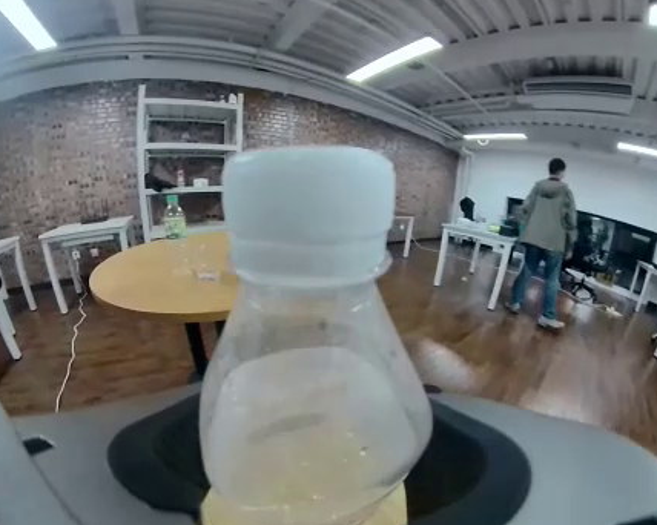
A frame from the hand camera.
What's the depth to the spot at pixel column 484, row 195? Approx. 4.95 m
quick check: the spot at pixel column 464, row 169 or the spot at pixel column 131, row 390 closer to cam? The spot at pixel column 131, row 390
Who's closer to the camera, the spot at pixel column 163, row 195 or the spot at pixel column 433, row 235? The spot at pixel column 163, row 195
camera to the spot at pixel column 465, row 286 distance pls Approx. 2.76 m
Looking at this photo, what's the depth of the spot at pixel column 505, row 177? Approx. 4.42 m
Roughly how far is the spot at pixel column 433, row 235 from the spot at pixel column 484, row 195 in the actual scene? Approx. 1.57 m
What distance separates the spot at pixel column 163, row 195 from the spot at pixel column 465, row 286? Approx. 3.88 m
